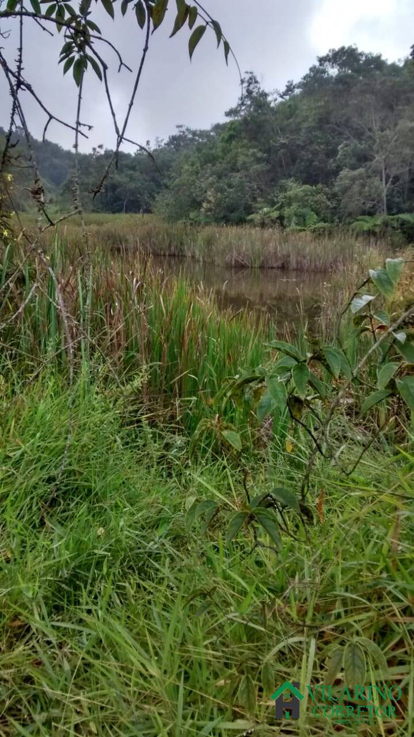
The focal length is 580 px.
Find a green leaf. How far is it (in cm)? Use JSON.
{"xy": [354, 665], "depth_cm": 156.8}
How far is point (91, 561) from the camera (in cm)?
208.0
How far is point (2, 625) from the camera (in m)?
1.879
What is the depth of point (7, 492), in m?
2.201
